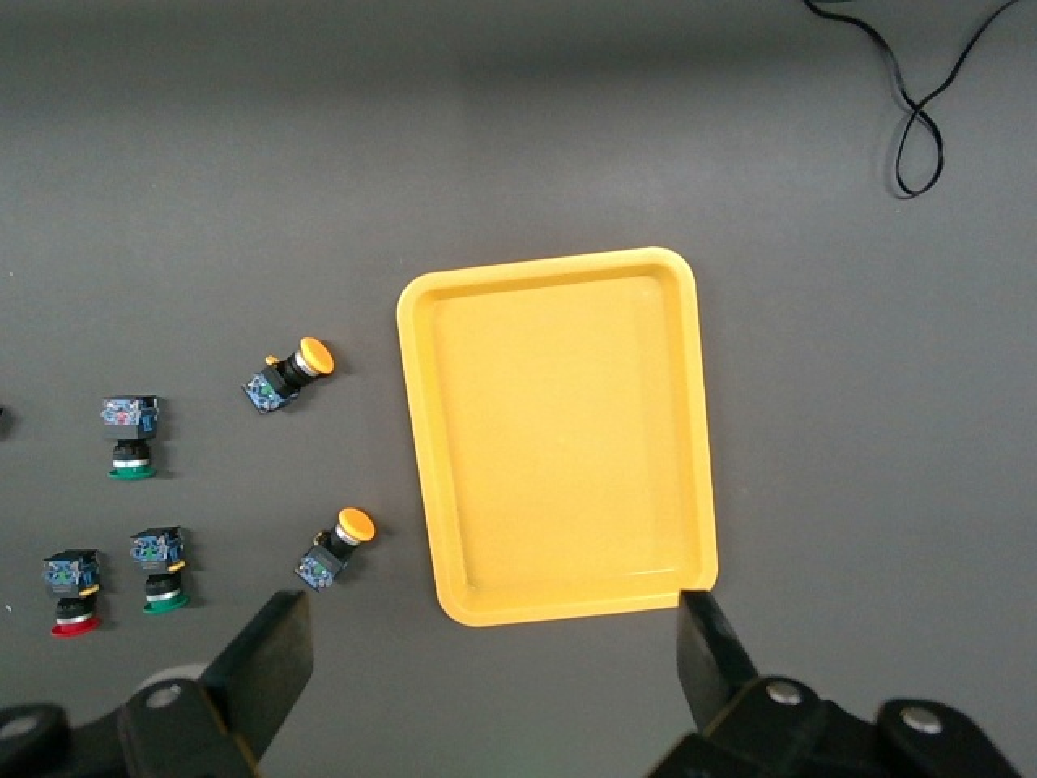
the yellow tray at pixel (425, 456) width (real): 10.5 inches.
